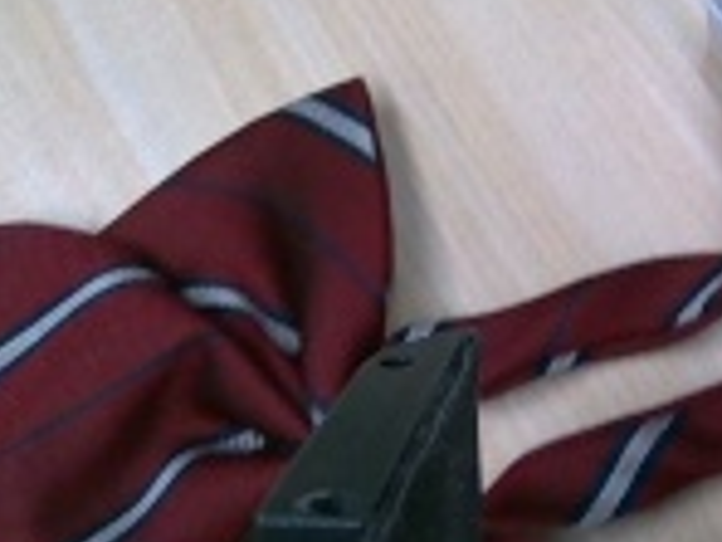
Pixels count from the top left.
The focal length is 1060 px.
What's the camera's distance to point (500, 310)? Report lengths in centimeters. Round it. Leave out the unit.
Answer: 17
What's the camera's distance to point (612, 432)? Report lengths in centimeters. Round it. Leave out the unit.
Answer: 15
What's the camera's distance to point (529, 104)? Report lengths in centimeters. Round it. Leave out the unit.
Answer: 18
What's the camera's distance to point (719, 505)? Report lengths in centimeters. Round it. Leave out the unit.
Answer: 15
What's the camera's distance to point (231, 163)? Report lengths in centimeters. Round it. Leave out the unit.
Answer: 18
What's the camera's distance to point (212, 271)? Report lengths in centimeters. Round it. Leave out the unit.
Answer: 18
